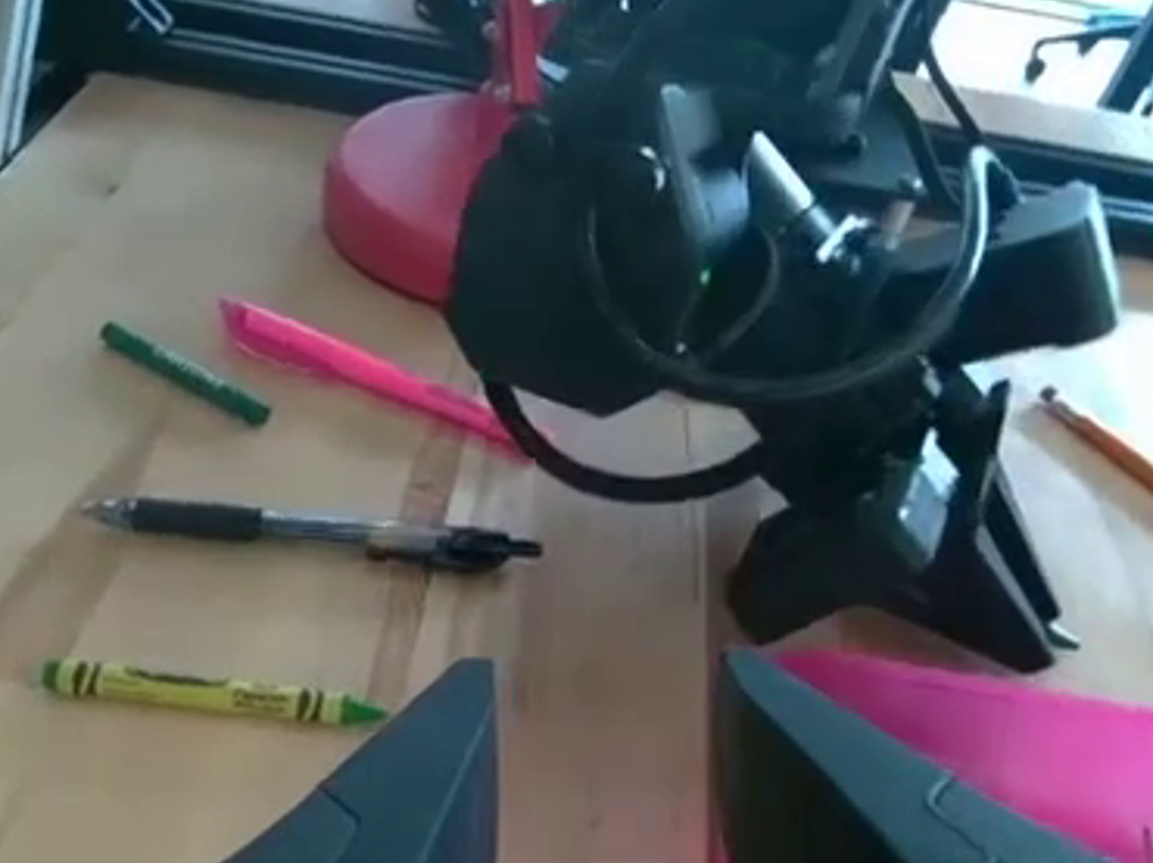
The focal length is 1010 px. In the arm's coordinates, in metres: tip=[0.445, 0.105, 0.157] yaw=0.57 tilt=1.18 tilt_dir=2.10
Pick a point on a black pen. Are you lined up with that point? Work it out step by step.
Black pen: pixel (316, 528)
Spot straight below the gripper: below the image
Gap right in the image ≈ -0.057 m
Gap up in the image ≈ 0.163 m
Image right, in the arm's axes = (cos(yaw), sin(yaw)) = (cos(0.57), sin(0.57)) = (0.842, 0.540)
Image up, in the arm's axes = (-sin(yaw), cos(yaw)) = (-0.540, 0.842)
Move = gap right × image right + gap up × image up = -0.057 × (0.842, 0.540) + 0.163 × (-0.540, 0.842) = (-0.136, 0.106) m
Goal = tip + move = (0.445, 0.105) + (-0.136, 0.106) = (0.309, 0.211) m
Distance to move = √((-0.136)² + 0.106²) = 0.172 m
Lined up (within 0.02 m)? 0.172 ≥ 0.02, so no
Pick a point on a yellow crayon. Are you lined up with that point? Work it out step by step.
Yellow crayon: pixel (207, 693)
Spot straight below the gripper: below the image
Gap right in the image ≈ -0.078 m
Gap up in the image ≈ 0.101 m
Image right, in the arm's axes = (cos(yaw), sin(yaw)) = (cos(0.57), sin(0.57)) = (0.842, 0.540)
Image up, in the arm's axes = (-sin(yaw), cos(yaw)) = (-0.540, 0.842)
Move = gap right × image right + gap up × image up = -0.078 × (0.842, 0.540) + 0.101 × (-0.540, 0.842) = (-0.120, 0.043) m
Goal = tip + move = (0.445, 0.105) + (-0.120, 0.043) = (0.325, 0.148) m
Distance to move = √((-0.120)² + 0.043²) = 0.127 m
Lined up (within 0.02 m)? 0.127 ≥ 0.02, so no
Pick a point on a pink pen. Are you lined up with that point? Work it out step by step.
Pink pen: pixel (363, 366)
Spot straight below the gripper: below the image
Gap right in the image ≈ -0.050 m
Gap up in the image ≈ 0.242 m
Image right, in the arm's axes = (cos(yaw), sin(yaw)) = (cos(0.57), sin(0.57)) = (0.842, 0.540)
Image up, in the arm's axes = (-sin(yaw), cos(yaw)) = (-0.540, 0.842)
Move = gap right × image right + gap up × image up = -0.050 × (0.842, 0.540) + 0.242 × (-0.540, 0.842) = (-0.173, 0.177) m
Goal = tip + move = (0.445, 0.105) + (-0.173, 0.177) = (0.272, 0.282) m
Distance to move = √((-0.173)² + 0.177²) = 0.248 m
Lined up (within 0.02 m)? 0.248 ≥ 0.02, so no
